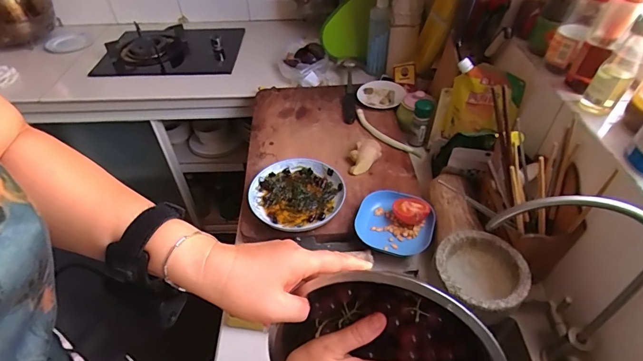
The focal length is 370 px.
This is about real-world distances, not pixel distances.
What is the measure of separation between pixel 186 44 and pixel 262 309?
122.3 centimetres

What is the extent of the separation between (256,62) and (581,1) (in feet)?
3.162

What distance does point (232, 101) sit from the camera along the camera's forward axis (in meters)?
1.082

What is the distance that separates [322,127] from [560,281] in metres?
0.554

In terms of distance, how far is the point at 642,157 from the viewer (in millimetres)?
427

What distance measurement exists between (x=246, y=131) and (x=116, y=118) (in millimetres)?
401

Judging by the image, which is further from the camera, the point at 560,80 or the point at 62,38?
the point at 62,38

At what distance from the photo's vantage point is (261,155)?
818 mm

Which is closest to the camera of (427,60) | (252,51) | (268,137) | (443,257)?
(443,257)

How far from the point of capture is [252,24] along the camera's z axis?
140.2cm

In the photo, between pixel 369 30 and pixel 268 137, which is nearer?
pixel 268 137

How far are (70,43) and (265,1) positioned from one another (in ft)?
2.376

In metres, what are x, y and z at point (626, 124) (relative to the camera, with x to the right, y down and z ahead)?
(0.399, -0.073, 0.489)

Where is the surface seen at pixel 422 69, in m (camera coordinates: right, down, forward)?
(0.274, -0.302, 1.012)

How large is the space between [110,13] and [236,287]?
4.964 ft

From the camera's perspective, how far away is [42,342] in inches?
9.85

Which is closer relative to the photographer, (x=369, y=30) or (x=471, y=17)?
(x=471, y=17)

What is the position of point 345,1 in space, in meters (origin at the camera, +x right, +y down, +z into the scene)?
(0.074, -0.554, 1.153)

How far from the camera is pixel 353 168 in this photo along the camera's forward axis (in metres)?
0.755

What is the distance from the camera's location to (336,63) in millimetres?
1111

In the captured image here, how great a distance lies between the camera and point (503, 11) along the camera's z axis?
2.201 ft

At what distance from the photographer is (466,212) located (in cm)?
61.8

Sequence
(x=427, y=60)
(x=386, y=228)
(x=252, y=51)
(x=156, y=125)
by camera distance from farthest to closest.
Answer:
(x=252, y=51), (x=156, y=125), (x=427, y=60), (x=386, y=228)
